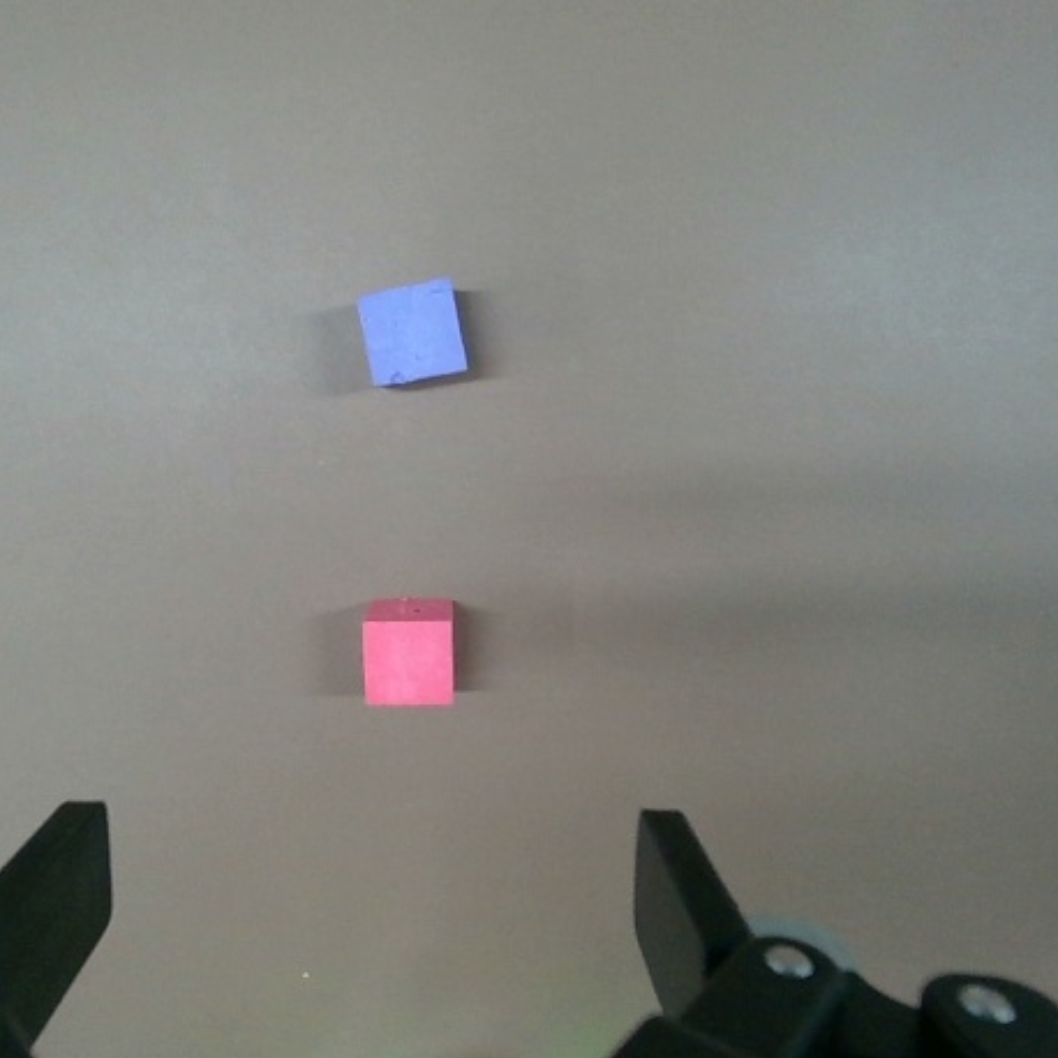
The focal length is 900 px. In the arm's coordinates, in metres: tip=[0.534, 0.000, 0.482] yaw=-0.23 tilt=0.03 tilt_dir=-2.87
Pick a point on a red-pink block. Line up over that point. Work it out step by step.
Red-pink block: pixel (405, 629)
Spot straight below the gripper: (436, 538)
Gap right in the picture ≈ -0.020 m
Gap up in the picture ≈ -0.054 m
Picture right, in the arm's axes = (cos(yaw), sin(yaw)) = (cos(-0.23), sin(-0.23)) = (0.974, -0.228)
Picture up, in the arm's axes = (-sin(yaw), cos(yaw)) = (0.228, 0.974)
Move = gap right × picture right + gap up × picture up = -0.020 × (0.974, -0.228) + (-0.054) × (0.228, 0.974) = (-0.032, -0.048) m
Target = tip + move = (0.534, 0.000) + (-0.032, -0.048) = (0.502, -0.048) m
Length of the move = √((-0.032)² + (-0.048)²) = 0.058 m
Lined up already (within 0.02 m)? 0.058 ≥ 0.02, so no
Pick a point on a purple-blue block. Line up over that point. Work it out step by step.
Purple-blue block: pixel (410, 322)
Spot straight below the gripper: (436, 538)
Gap right in the picture ≈ -0.013 m
Gap up in the picture ≈ 0.147 m
Picture right, in the arm's axes = (cos(yaw), sin(yaw)) = (cos(-0.23), sin(-0.23)) = (0.974, -0.228)
Picture up, in the arm's axes = (-sin(yaw), cos(yaw)) = (0.228, 0.974)
Move = gap right × picture right + gap up × picture up = -0.013 × (0.974, -0.228) + 0.147 × (0.228, 0.974) = (0.021, 0.146) m
Target = tip + move = (0.534, 0.000) + (0.021, 0.146) = (0.555, 0.146) m
Length of the move = √(0.021² + 0.146²) = 0.148 m
Lined up already (within 0.02 m)? 0.148 ≥ 0.02, so no
